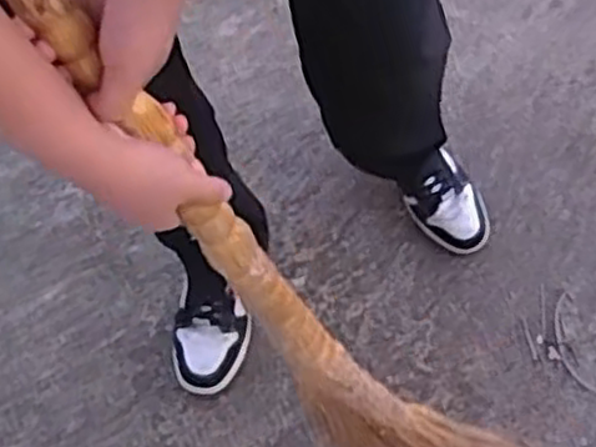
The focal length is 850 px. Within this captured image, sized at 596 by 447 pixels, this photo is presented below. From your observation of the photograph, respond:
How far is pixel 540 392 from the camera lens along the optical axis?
1.130 m

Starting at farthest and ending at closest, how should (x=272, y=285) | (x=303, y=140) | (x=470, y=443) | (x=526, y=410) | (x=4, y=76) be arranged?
(x=303, y=140)
(x=526, y=410)
(x=470, y=443)
(x=272, y=285)
(x=4, y=76)

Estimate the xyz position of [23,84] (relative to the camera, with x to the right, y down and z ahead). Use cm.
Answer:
(-16.0, -8.1, 51.1)

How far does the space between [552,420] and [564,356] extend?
9.3cm

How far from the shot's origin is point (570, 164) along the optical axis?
1.290 metres

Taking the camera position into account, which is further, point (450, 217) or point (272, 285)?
point (450, 217)

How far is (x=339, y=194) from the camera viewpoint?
1.288 m

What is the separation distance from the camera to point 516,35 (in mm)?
1435

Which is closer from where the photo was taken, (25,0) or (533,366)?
(25,0)

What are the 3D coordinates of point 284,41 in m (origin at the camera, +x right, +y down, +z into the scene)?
(-0.022, -0.318, 1.493)

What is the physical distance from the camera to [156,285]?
1239 millimetres

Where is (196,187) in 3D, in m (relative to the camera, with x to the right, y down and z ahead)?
(-0.072, -0.025, 0.616)

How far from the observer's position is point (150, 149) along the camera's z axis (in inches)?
23.07

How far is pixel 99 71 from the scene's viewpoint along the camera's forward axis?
551 millimetres

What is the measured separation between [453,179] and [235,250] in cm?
59.5

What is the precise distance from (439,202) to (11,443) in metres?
0.658

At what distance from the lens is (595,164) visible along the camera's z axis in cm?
128.4

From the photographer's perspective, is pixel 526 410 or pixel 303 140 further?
pixel 303 140

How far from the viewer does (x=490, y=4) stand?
4.798ft

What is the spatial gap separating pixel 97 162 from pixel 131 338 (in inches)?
26.92

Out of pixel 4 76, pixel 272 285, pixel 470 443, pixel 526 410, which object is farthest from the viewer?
pixel 526 410

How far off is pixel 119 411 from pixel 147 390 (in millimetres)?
45

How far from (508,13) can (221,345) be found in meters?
0.774
